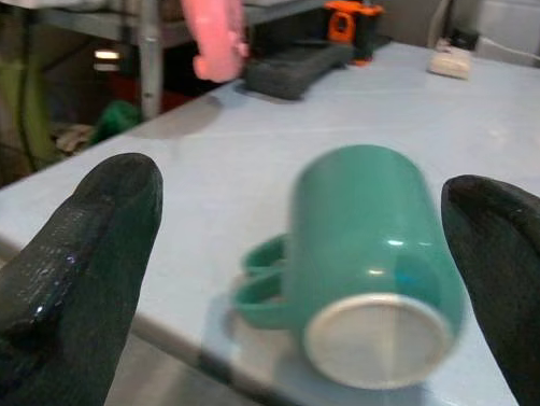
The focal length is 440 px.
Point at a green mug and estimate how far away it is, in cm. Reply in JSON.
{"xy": [361, 280], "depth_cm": 16.2}
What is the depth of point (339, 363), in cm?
17.6
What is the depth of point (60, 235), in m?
0.07
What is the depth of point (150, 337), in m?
0.22
